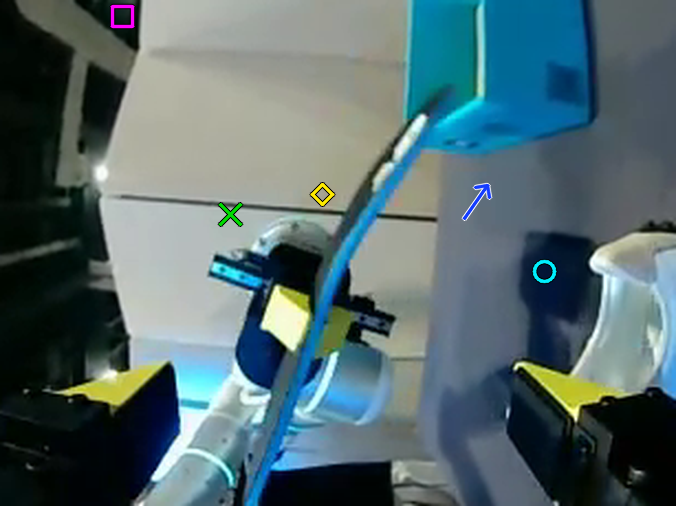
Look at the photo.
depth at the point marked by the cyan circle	0.57m
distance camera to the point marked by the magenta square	4.95m
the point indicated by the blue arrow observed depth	0.76m
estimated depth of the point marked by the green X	1.74m
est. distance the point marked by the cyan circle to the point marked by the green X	1.37m
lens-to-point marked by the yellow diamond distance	1.77m
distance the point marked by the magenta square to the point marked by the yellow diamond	5.03m
